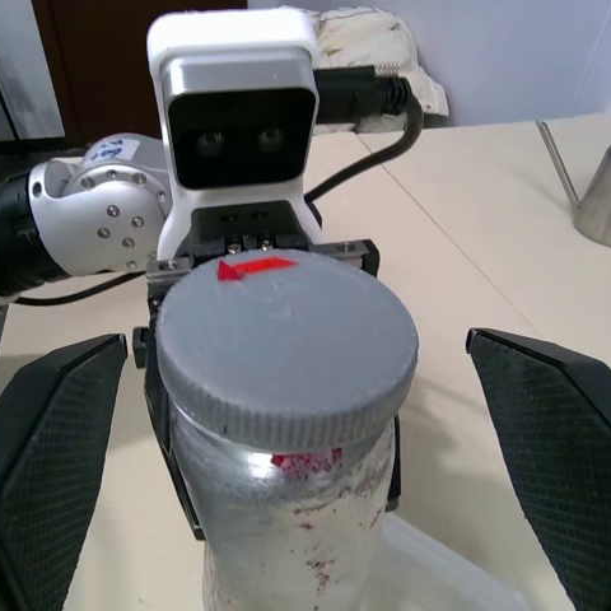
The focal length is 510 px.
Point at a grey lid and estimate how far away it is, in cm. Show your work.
Location: (292, 359)
Opposite edges: (158, 350), (416, 350)
Size in the image = 416 - 158 = 258 px
True size: about 4.4 cm
Distance from the camera = focal length * true size / size in the image = 510 * 4.4 / 258 = 8.7 cm
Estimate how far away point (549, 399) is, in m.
0.08
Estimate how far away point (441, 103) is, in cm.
115.2
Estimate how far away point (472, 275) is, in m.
0.45
